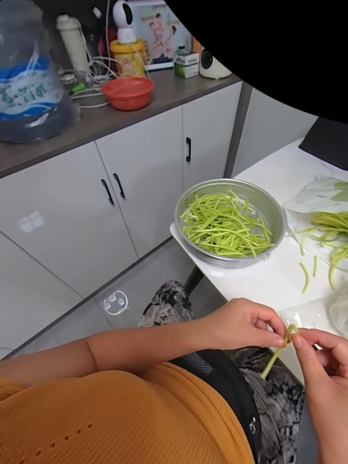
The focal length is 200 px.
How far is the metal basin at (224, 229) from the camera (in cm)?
51.2
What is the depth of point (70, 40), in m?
0.797
